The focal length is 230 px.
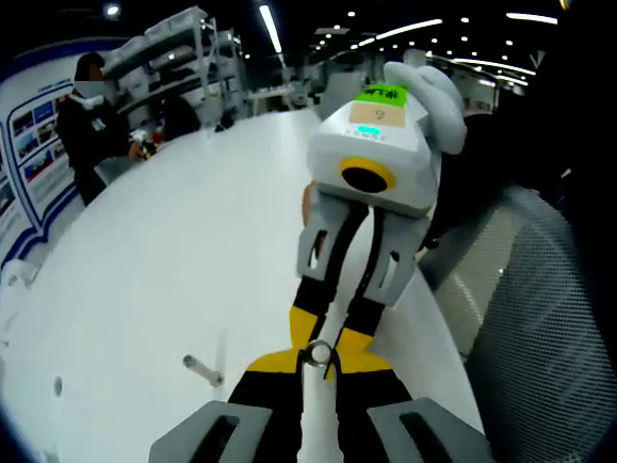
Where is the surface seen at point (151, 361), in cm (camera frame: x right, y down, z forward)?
(-19.3, 15.5, 19.2)

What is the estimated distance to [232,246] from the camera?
34.5 centimetres

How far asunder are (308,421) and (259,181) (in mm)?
485

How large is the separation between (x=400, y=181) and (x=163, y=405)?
29.4 cm

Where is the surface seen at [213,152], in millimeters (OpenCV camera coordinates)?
(-381, -323, 815)

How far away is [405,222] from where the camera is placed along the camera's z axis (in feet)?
0.431

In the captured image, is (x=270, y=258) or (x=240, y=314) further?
(x=270, y=258)

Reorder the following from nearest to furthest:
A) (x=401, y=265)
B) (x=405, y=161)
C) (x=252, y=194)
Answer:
(x=405, y=161)
(x=401, y=265)
(x=252, y=194)

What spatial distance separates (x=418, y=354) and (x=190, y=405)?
9.55 inches

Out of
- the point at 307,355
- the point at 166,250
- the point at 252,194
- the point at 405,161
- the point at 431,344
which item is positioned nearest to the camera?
the point at 405,161

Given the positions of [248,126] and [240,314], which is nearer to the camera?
[240,314]

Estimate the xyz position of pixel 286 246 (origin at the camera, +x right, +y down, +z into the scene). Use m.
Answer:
(-0.033, 0.023, 0.332)

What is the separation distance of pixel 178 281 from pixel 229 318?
11.8cm

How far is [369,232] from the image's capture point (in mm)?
341

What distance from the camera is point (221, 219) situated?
410mm

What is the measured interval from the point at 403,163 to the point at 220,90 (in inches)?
114.70

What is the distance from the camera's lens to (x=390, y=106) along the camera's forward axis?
0.099 metres

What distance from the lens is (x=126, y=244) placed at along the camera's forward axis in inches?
15.20

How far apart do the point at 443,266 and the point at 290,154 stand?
0.540 m

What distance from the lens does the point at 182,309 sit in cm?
25.4

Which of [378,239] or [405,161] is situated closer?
[405,161]

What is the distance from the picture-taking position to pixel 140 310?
25.2cm

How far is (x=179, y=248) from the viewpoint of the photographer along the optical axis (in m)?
0.356
